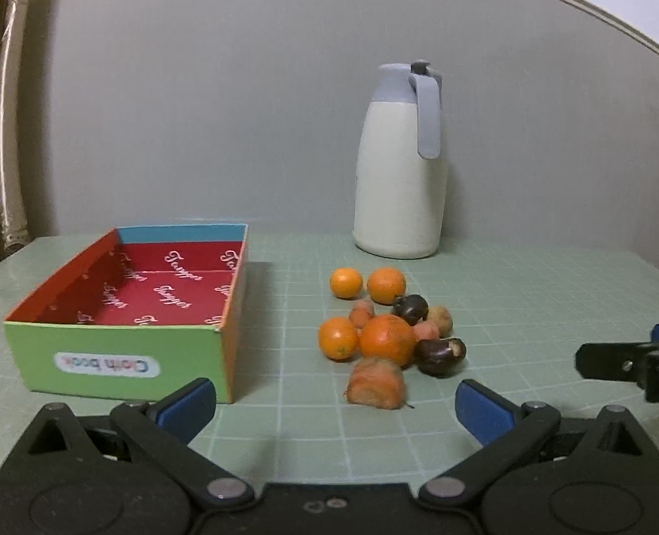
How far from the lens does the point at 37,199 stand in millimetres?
581

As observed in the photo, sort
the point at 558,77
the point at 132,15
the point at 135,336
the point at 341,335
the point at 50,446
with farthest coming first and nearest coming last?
the point at 558,77, the point at 132,15, the point at 341,335, the point at 135,336, the point at 50,446

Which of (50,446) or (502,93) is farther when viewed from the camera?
(502,93)

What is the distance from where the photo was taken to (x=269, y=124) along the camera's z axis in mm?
580

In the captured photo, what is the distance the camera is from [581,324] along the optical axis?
0.34 meters

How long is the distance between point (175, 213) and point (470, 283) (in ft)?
1.64

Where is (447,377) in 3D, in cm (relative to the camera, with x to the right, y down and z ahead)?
(8.8, 8.1, 25.8)

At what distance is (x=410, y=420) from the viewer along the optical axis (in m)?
0.21

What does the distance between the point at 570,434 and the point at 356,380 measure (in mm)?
154

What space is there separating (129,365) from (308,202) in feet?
1.54

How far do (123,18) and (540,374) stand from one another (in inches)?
31.86

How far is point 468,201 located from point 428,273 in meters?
0.26

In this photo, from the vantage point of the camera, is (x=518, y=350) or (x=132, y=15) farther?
(x=132, y=15)

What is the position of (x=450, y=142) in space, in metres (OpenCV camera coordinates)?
(0.208, -0.221, 0.601)

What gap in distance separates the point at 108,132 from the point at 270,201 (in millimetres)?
339

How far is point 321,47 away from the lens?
540 mm

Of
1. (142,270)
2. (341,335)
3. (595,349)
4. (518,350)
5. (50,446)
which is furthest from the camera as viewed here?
(142,270)

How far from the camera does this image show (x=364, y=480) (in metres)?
0.17

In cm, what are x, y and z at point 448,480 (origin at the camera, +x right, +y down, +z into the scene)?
(2.2, 4.0, 5.9)

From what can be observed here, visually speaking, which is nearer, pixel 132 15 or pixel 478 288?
pixel 478 288

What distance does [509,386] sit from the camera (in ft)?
0.81

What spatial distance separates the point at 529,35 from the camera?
529 mm

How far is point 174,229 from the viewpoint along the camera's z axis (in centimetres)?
40.4
